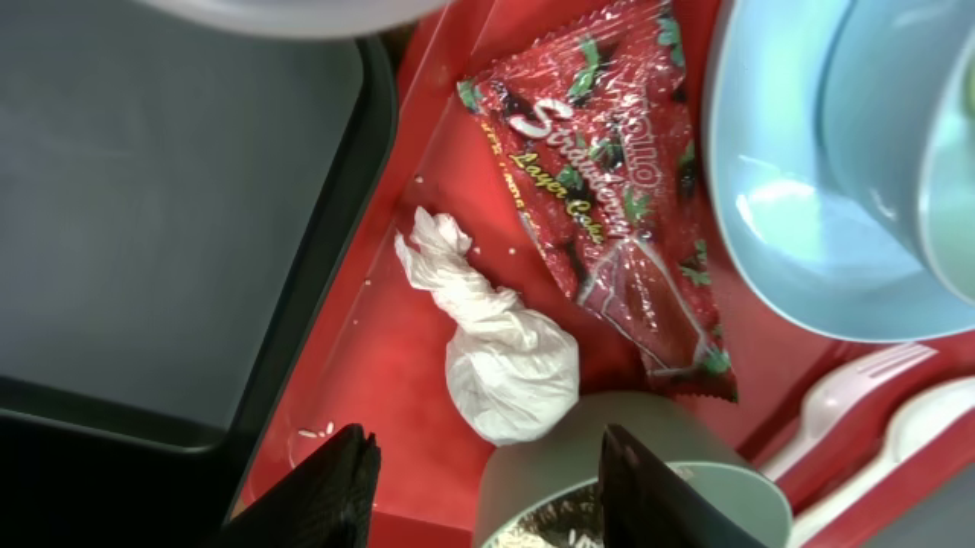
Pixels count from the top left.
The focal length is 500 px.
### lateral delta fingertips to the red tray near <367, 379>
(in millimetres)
42 millimetres left.

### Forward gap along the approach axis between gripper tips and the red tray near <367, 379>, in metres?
Approx. 0.071 metres.

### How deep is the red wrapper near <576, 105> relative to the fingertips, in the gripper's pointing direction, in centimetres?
Approx. 6.6 centimetres.

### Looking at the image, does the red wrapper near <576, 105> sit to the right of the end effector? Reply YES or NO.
YES.

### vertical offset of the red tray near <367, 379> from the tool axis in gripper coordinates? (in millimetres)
39 millimetres down.

